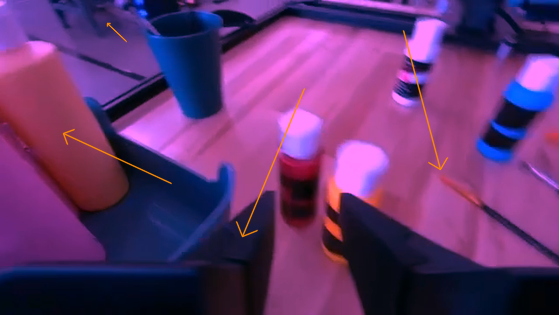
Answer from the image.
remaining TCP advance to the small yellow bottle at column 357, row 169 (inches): 1.8
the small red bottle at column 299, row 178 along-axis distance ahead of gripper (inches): 3.4
